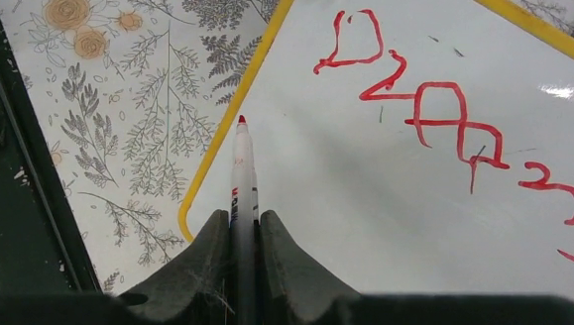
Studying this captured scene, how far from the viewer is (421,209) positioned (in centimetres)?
20.9

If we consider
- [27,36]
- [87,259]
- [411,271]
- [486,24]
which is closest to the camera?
[486,24]

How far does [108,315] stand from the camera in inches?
1.28

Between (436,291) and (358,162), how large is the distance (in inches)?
3.07

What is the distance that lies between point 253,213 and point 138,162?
0.684ft

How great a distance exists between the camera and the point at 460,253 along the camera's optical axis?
210 mm

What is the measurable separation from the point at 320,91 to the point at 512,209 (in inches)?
3.87

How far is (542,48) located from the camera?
16.8 centimetres

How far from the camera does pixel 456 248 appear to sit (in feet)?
0.69

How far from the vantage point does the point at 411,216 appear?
0.21 metres

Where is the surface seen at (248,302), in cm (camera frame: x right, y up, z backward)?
(-1.0, -3.4, -10.4)

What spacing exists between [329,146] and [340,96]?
0.03 m

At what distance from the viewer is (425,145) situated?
197mm

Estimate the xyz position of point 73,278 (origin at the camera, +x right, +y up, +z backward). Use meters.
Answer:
(-0.151, -0.083, -0.290)

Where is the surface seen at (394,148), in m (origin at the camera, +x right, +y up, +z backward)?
(0.049, 0.007, -0.203)

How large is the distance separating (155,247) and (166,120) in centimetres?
10.0

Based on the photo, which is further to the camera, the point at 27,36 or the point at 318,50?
the point at 27,36

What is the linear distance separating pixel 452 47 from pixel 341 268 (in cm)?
12.7

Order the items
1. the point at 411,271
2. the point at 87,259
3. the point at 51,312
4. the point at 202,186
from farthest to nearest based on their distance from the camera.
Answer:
the point at 87,259
the point at 202,186
the point at 411,271
the point at 51,312

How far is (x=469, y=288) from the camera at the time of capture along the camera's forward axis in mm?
215

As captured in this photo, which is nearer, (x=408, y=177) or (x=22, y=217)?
(x=408, y=177)

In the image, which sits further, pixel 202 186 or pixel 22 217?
pixel 22 217

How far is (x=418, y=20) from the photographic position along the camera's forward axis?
0.590 ft
